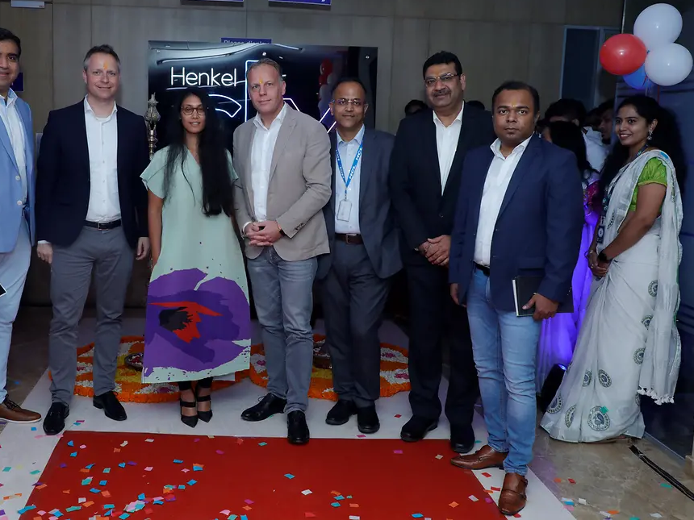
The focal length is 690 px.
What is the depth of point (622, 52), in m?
3.535
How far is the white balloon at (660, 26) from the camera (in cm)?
339.8
